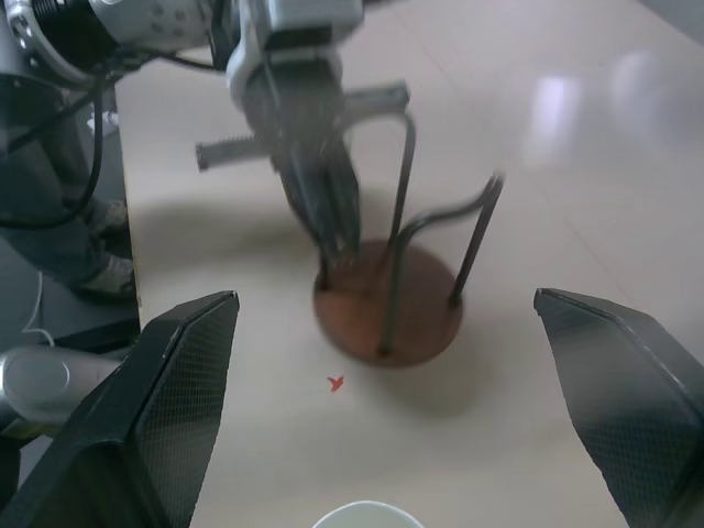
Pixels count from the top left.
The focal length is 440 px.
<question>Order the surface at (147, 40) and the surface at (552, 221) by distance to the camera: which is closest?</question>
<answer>surface at (147, 40)</answer>
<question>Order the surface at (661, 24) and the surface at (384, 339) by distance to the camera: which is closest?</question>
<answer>surface at (384, 339)</answer>
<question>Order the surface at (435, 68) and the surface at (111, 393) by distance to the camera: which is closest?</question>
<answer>surface at (111, 393)</answer>
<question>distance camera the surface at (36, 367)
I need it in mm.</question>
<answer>379</answer>
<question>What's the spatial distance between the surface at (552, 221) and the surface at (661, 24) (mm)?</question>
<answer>465</answer>
